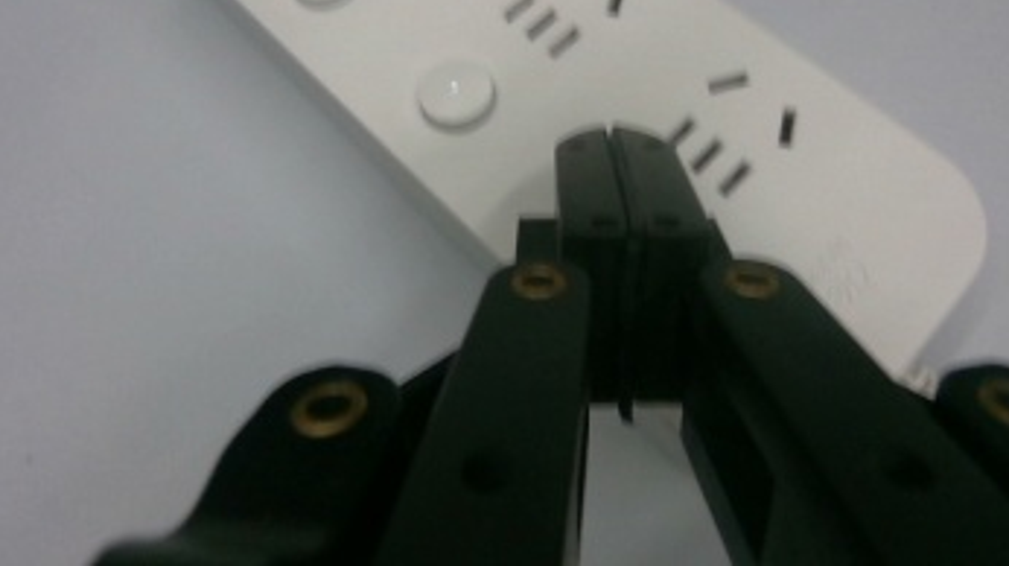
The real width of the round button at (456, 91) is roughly 1.5 centimeters.
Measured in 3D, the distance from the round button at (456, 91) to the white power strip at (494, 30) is 1.6 centimeters.
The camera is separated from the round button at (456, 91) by 12.1 centimeters.
